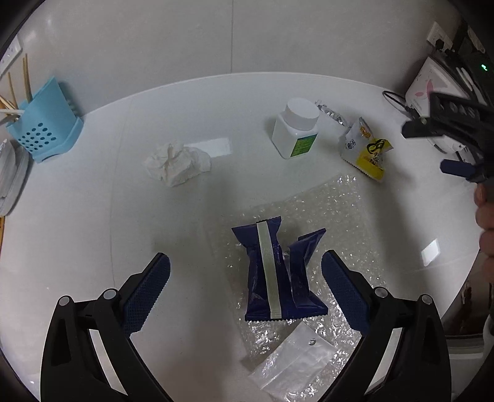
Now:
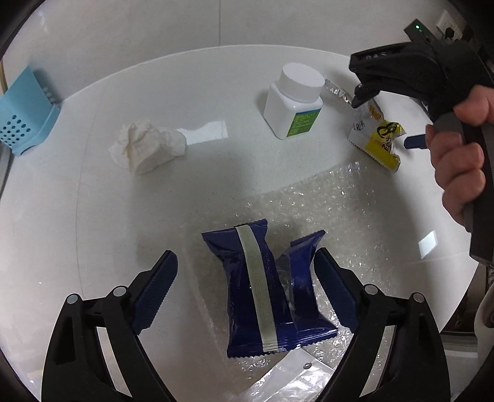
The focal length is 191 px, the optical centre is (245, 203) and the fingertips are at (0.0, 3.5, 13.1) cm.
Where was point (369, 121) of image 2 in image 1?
[360, 140]
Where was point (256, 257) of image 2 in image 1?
[268, 248]
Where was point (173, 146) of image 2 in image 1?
[201, 163]
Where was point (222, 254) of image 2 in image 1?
[245, 243]
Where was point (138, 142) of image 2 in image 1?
[174, 159]
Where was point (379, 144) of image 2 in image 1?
[367, 159]
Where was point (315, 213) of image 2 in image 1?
[313, 216]
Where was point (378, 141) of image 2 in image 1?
[367, 157]
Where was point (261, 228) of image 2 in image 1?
[275, 225]
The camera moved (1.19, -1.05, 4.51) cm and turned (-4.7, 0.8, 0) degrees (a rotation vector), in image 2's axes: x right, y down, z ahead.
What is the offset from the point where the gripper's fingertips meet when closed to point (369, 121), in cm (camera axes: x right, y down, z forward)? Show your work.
In image 1: (360, 140)
Lens distortion: too large to triangulate
Depth by eye ≈ 19.6 cm
Right of the camera ≈ 16.4 cm
Down from the camera ≈ -10.8 cm
From the fingertips = (right, down, depth) - fingertips = (16.4, -10.8, 19.6) - (0.0, 3.5, 13.1) = (16.4, -14.3, 6.5) cm
Between the fingers? no
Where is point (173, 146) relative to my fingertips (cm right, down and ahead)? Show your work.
In image 1: (201, 163)
Lens distortion: too large to triangulate
Depth by eye ≈ 16.0 cm
Right of the camera ≈ -6.5 cm
Down from the camera ≈ -5.2 cm
From the fingertips = (right, down, depth) - fingertips = (-6.5, -5.2, 16.0) - (0.0, 3.5, 13.1) = (-6.5, -8.7, 2.9) cm
Between the fingers? no
